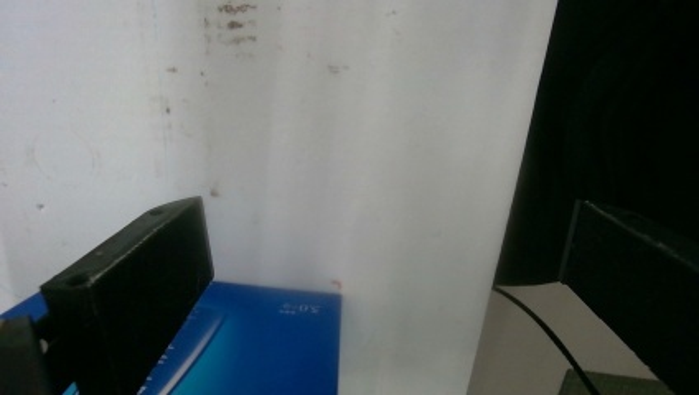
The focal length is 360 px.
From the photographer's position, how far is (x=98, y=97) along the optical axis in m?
0.285

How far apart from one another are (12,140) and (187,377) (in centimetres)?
25.1

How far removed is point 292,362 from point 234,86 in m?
0.211

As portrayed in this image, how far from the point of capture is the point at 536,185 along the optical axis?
0.317 m

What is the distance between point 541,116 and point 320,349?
9.99 inches

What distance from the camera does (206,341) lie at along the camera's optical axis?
0.831ft

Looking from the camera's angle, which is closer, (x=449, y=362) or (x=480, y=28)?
(x=480, y=28)

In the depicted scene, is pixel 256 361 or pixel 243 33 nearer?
pixel 256 361

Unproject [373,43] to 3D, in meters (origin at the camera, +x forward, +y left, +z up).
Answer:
(0.273, -0.018, 0.118)

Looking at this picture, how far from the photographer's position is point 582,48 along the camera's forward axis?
0.929 feet

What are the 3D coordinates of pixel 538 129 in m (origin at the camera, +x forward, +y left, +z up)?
(0.295, -0.156, 0.057)

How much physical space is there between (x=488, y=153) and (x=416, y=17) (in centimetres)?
12.3

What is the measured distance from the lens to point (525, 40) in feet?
0.895

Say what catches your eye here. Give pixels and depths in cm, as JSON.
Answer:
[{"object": "blue box", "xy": [264, 346], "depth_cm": 25.6}]

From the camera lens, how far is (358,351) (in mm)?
352

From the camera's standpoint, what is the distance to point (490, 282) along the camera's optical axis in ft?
1.096

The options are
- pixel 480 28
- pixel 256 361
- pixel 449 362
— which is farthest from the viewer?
pixel 449 362

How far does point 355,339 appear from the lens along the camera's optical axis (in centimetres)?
34.9
